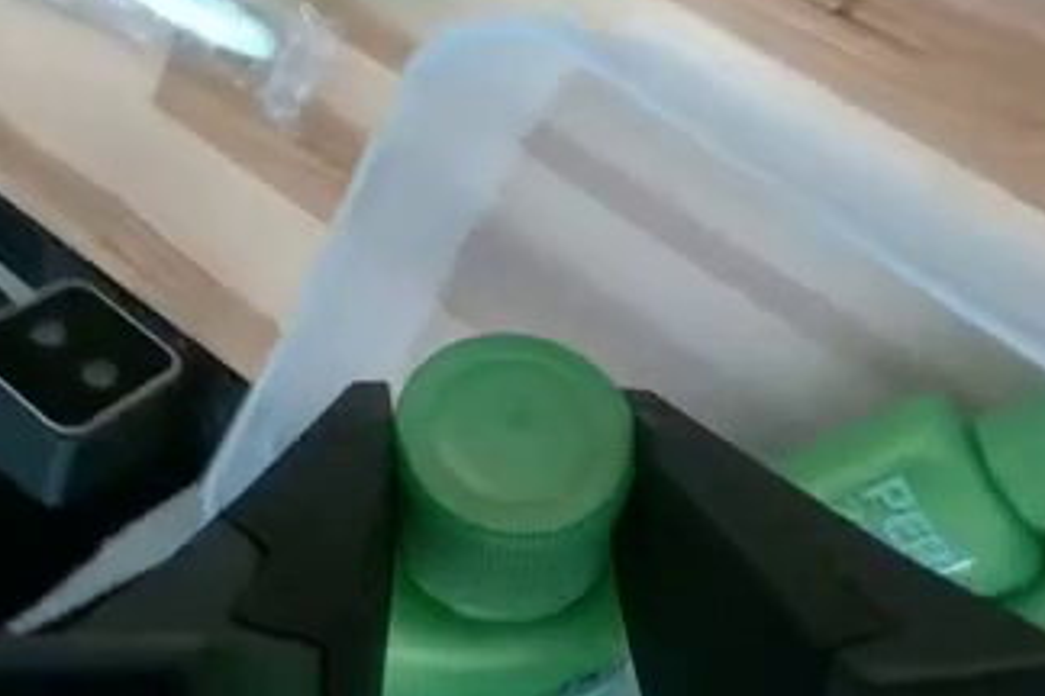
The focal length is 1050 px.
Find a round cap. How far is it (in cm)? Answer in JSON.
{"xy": [514, 414], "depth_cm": 9.2}
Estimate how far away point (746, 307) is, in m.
0.22
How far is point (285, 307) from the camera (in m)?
0.27
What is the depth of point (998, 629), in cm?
6.0
